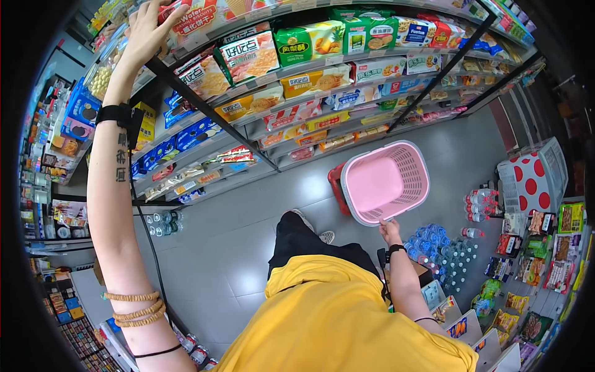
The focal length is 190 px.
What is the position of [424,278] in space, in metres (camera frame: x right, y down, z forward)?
(0.829, 0.693, 1.057)

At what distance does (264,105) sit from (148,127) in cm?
40.5

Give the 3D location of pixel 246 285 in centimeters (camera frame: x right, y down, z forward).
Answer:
(-55.4, 90.9, 144.5)

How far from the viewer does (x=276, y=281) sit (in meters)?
0.515

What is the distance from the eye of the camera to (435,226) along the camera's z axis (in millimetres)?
1387

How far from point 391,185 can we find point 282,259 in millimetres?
756

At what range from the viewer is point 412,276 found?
0.444 m

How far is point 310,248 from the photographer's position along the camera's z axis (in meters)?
0.603

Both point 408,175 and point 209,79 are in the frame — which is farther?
point 408,175

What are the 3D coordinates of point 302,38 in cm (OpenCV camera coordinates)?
(-1.5, -33.3, 34.8)

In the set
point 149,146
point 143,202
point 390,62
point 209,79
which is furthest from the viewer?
point 143,202

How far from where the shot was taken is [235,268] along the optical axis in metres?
1.431

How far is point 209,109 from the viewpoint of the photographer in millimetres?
458

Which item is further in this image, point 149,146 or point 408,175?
point 408,175

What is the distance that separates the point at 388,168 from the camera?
102.5 centimetres

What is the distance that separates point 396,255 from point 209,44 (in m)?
0.826

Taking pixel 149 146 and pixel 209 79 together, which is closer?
pixel 209 79

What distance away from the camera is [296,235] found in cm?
66.2

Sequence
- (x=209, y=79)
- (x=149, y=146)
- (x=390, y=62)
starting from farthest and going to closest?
(x=390, y=62)
(x=149, y=146)
(x=209, y=79)

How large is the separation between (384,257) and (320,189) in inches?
43.42

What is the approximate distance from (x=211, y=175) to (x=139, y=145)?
27.82 inches

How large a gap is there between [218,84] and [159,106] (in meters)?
0.308

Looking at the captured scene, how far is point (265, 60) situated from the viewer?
1.255 feet
